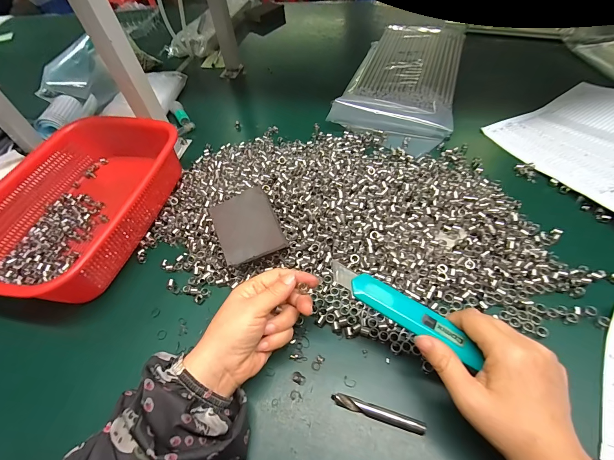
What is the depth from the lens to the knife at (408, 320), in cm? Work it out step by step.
Edges: (331, 265), (483, 359)
True size across the line of sight: about 14.6 cm
Size in the image = sqrt((483 - 331)^2 + (359 - 265)^2) = 179 px
Focal length: about 310 px
Depth = focal length * true size / size in the image = 310 * 14.6 / 179 = 25.3 cm
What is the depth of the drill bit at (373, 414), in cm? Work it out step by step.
Edges: (331, 395), (426, 430)
True size across the line of sight: about 8.9 cm
Size in the image = sqrt((426 - 331)^2 + (430 - 395)^2) = 101 px
Depth = focal length * true size / size in the image = 310 * 8.9 / 101 = 27.3 cm
